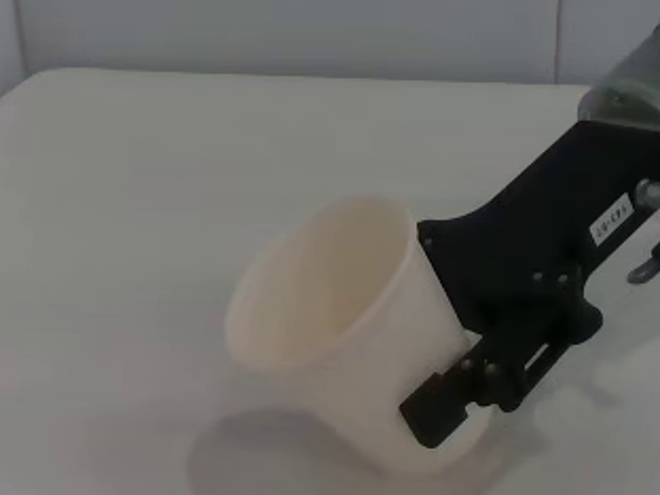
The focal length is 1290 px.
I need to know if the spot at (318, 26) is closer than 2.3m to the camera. Yes.
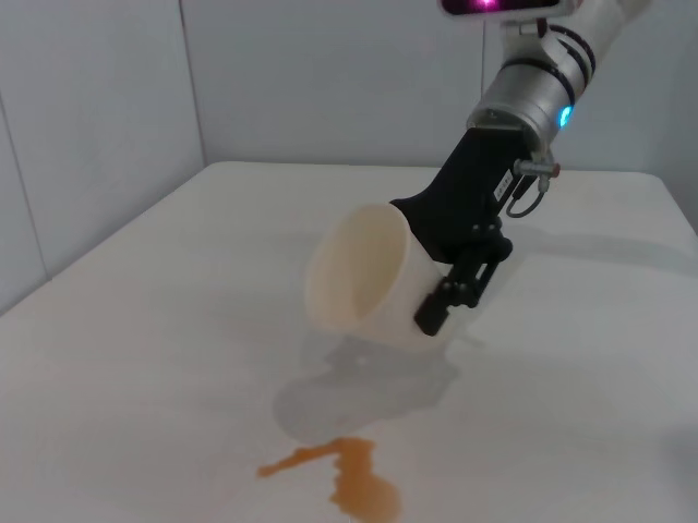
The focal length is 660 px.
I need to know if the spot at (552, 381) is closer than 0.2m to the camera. No.
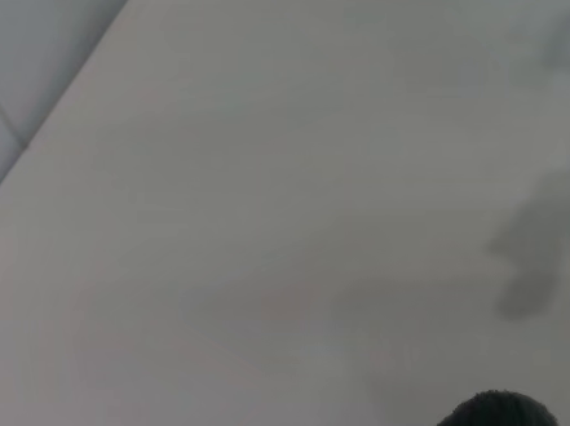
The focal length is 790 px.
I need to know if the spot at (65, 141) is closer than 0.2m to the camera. No.
